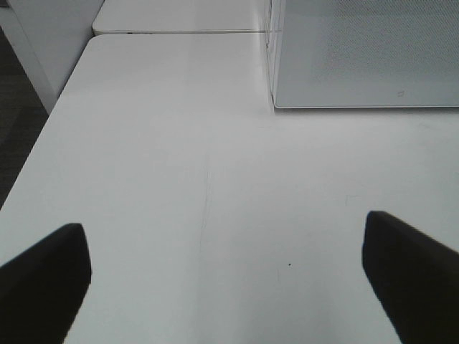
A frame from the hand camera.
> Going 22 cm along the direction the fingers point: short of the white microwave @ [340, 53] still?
Yes
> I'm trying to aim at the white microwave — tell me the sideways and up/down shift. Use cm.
Right 15.2 cm, then up 3.3 cm
